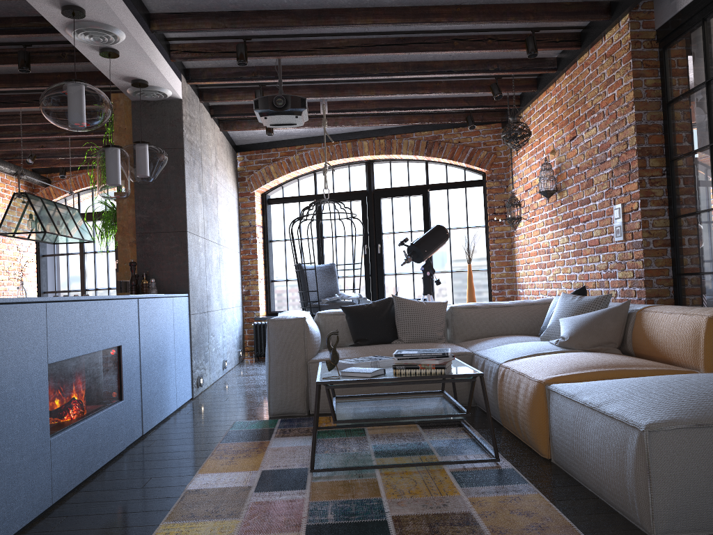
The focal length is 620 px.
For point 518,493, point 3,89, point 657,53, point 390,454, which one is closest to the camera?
point 518,493

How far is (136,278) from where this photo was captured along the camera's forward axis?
4.85 meters

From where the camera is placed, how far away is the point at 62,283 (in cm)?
4155

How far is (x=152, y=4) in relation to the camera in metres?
4.02

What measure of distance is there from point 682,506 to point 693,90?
2.83 m

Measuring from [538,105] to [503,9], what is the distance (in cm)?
185

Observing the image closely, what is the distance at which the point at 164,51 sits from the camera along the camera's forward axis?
14.8ft

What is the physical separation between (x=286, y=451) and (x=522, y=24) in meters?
3.51

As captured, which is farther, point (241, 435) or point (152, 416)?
point (152, 416)

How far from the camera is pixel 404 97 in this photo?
20.5ft

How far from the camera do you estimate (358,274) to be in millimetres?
45593

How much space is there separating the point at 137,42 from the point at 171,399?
2.36m

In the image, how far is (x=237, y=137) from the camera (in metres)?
7.52

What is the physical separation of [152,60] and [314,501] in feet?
10.4

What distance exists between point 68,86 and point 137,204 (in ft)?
5.92

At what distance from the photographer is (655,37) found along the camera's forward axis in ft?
13.5

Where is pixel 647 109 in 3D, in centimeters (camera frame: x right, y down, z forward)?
(193, -108, 411)

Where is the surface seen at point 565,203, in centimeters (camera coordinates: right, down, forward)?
(182, -59, 538)

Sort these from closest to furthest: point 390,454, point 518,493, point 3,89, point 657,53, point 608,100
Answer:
point 518,493
point 390,454
point 657,53
point 608,100
point 3,89

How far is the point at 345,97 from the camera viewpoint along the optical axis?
5.75 meters

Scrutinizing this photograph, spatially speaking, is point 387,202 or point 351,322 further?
point 387,202

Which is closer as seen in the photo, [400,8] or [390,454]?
[390,454]

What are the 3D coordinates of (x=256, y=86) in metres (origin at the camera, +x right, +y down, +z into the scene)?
(-0.92, -1.71, 5.69)
